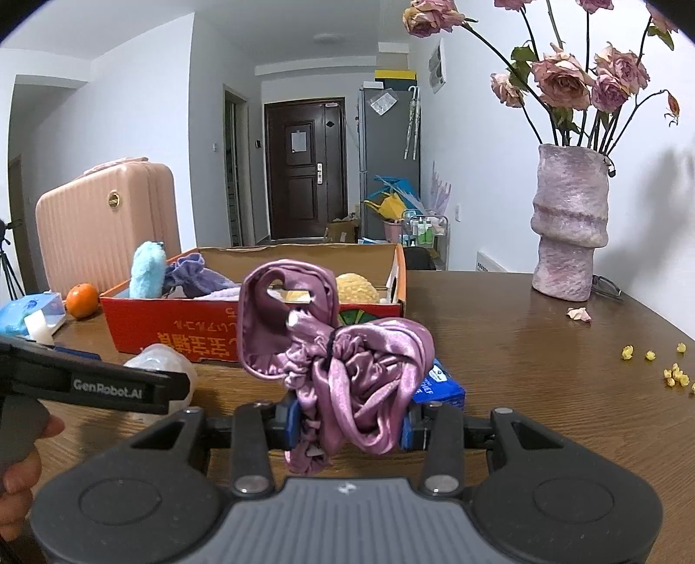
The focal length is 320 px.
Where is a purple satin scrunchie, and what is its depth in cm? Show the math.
Position in the image: (358, 400)
Edges: (296, 261), (383, 453)
Size in pixels = √((383 − 296)² + (453 − 261)²) = 211 px
Actual size ≈ 7.9 cm
Distance = focal length × actual size / size in pixels = 320 × 7.9 / 211 = 12.0 cm
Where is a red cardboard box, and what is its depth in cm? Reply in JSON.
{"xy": [199, 328], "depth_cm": 27.4}
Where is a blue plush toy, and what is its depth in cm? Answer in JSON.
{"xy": [148, 269], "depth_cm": 28.4}
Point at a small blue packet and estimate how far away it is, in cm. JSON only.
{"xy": [438, 386], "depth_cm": 21.7}
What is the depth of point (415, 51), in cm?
224.4
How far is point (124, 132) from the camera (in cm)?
210.2
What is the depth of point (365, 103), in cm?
246.1
